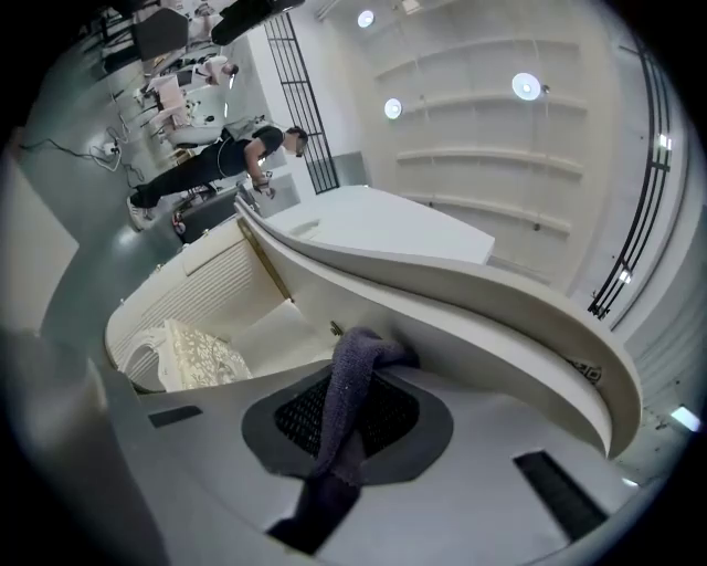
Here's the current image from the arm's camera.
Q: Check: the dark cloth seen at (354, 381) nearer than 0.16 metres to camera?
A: yes
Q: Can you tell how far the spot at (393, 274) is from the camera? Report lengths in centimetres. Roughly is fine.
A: 9
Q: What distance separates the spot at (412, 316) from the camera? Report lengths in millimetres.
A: 77
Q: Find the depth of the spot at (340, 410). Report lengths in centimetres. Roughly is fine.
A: 7
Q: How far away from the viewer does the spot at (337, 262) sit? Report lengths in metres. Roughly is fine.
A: 0.14
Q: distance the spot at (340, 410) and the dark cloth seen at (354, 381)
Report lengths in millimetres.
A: 17
